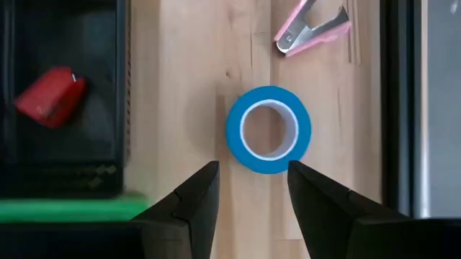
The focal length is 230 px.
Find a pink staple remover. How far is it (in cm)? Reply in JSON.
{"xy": [312, 31], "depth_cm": 17.5}
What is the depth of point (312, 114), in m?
0.189
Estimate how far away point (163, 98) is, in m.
0.178
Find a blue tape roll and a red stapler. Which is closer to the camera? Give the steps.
Blue tape roll: at (268, 129), depth ≈ 18.6 cm
Red stapler: at (52, 96), depth ≈ 14.9 cm
Depths: 14.9 < 18.6
Closer: red stapler
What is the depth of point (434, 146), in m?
0.200
